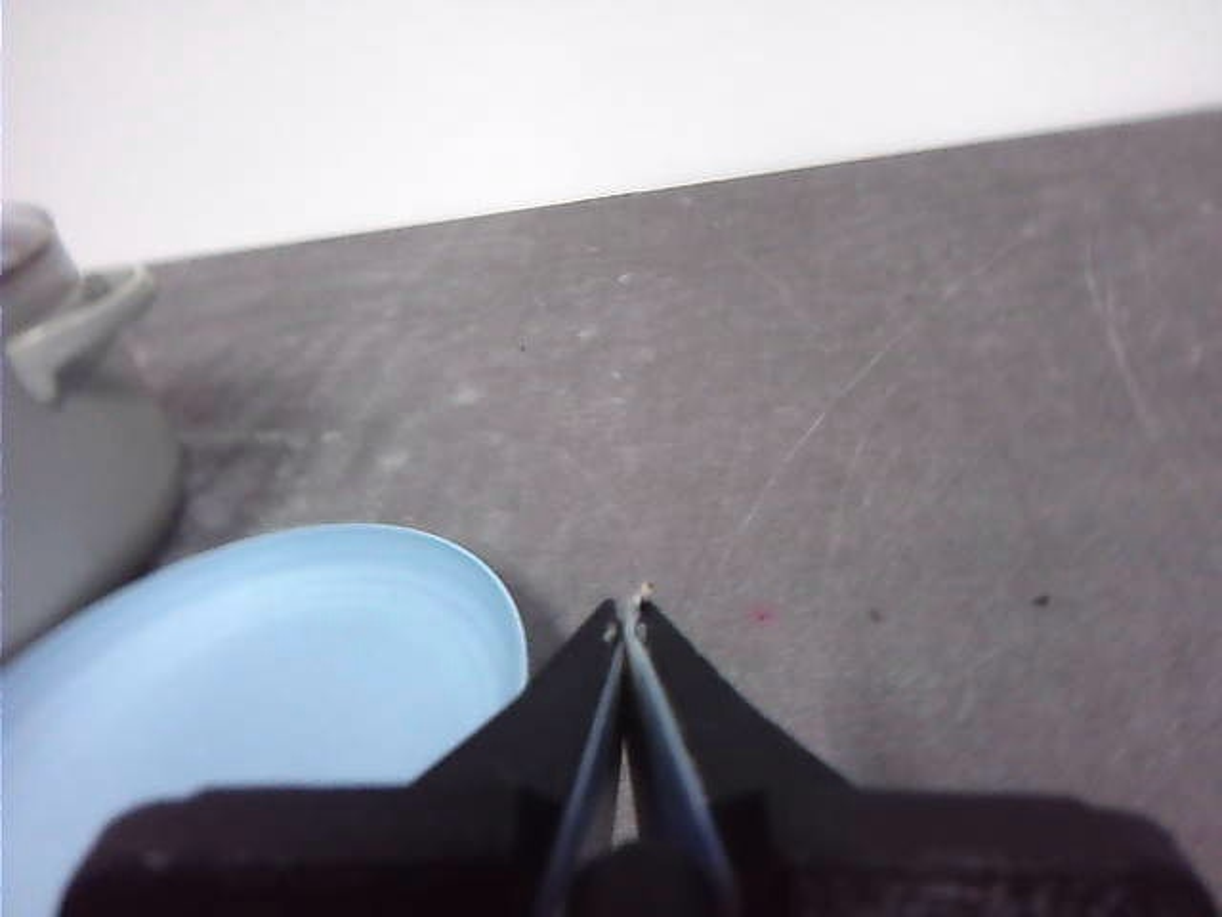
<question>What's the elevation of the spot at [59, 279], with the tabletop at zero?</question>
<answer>It's 129 millimetres up.</answer>
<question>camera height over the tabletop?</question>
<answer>The camera is at 217 millimetres.</answer>
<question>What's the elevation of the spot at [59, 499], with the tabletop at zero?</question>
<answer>Its height is 65 millimetres.</answer>
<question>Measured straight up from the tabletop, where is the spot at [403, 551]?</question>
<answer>Its height is 20 millimetres.</answer>
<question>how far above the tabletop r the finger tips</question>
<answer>I'd estimate 123 millimetres.</answer>
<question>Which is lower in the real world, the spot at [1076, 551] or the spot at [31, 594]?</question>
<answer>It's the spot at [1076, 551].</answer>
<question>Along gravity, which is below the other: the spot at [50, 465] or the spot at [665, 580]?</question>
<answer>The spot at [665, 580] is lower.</answer>
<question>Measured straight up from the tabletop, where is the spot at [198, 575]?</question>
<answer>Its height is 23 millimetres.</answer>
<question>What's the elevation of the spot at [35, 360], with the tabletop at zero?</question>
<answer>Its height is 115 millimetres.</answer>
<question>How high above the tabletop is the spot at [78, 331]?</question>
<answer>It's 119 millimetres up.</answer>
